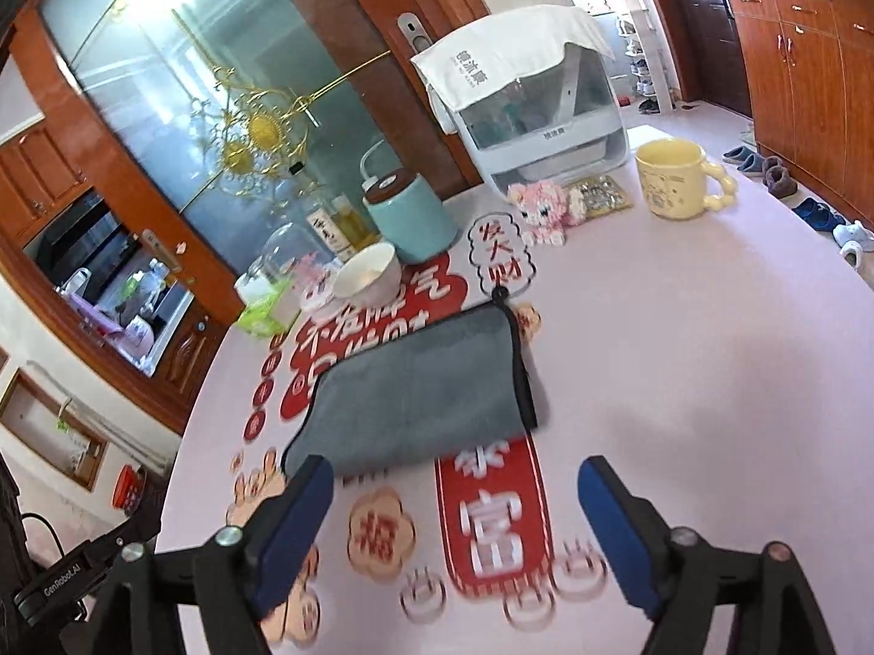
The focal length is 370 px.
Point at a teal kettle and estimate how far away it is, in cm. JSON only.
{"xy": [404, 208], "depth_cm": 51.2}
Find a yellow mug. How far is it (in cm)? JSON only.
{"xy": [674, 169], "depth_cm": 33.5}
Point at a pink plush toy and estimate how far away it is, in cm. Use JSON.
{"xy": [543, 202], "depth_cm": 43.1}
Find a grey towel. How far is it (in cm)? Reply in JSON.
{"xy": [445, 389], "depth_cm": 38.0}
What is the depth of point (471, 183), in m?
0.699
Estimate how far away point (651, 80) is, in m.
1.997
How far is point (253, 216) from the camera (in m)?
0.729
